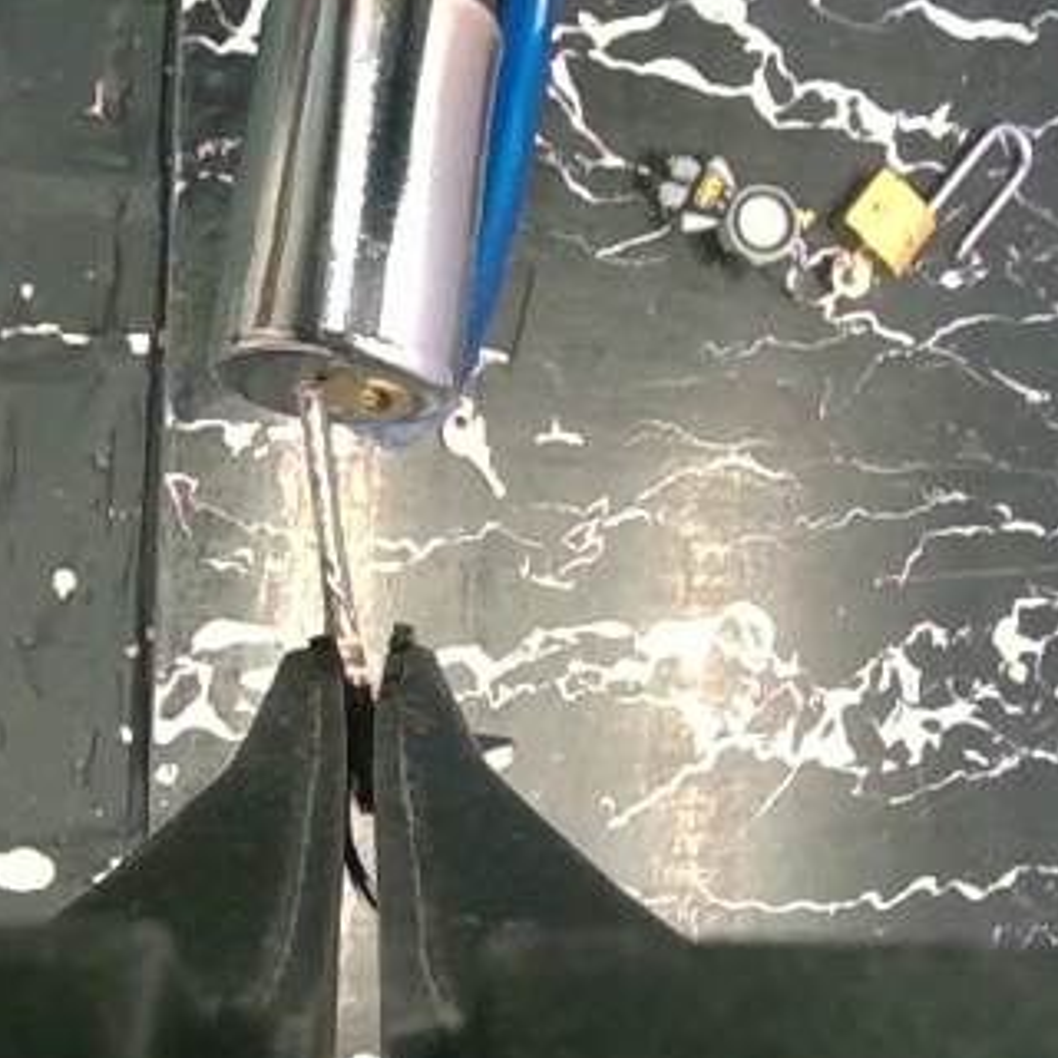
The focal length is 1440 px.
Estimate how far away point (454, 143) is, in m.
0.140
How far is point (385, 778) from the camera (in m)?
0.108
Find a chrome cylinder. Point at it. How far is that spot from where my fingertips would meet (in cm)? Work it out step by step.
Where the fingertips would meet: pixel (364, 671), depth ≈ 14.9 cm
Chrome cylinder: pixel (375, 74), depth ≈ 13.6 cm
Ahead = object depth − fingertip depth = 13.6 − 14.9 = -1.3 cm
Right of the fingertips ≈ 0.1 cm
Down from the fingertips ≈ -5.8 cm
Straight-line distance = √(ahead² + right² + down²) = √((-1.3)² + 0.1² + (-5.8)²) = 5.9 cm
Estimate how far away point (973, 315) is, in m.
0.524
